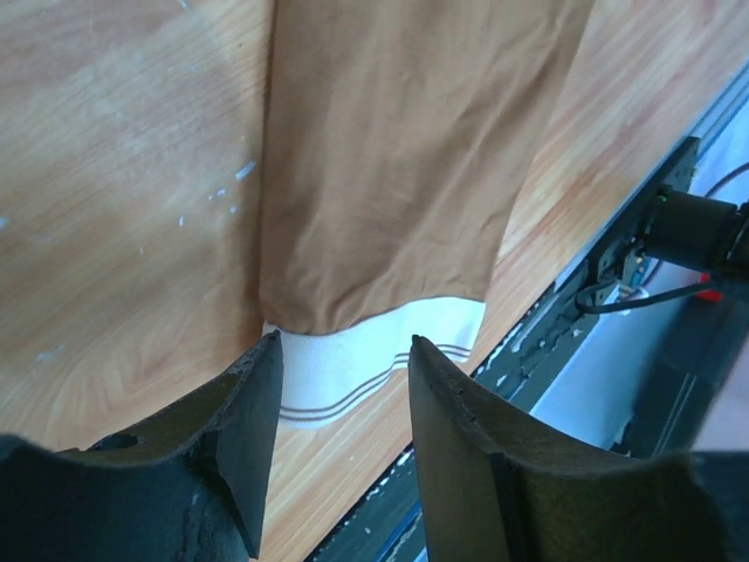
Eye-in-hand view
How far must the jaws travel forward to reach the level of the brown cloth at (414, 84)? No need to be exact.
10 cm.
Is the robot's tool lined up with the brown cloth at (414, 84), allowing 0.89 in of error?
Nope.
